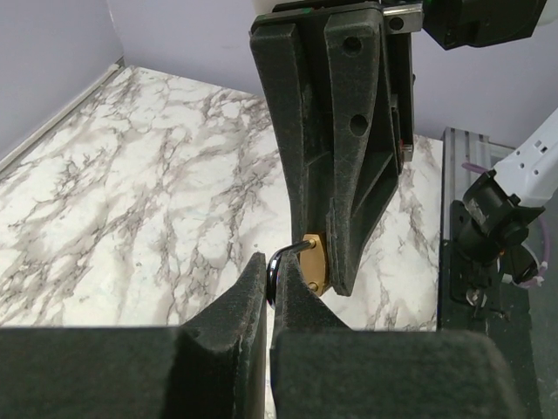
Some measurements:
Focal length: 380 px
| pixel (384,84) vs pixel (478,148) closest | pixel (384,84) |
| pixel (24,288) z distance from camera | 501 millimeters |
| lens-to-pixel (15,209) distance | 582 millimeters |
